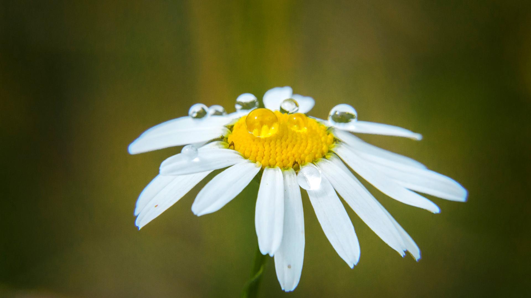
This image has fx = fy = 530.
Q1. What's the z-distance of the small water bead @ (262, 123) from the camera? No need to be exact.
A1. 45 millimeters

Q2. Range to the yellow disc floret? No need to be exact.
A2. 45 millimeters

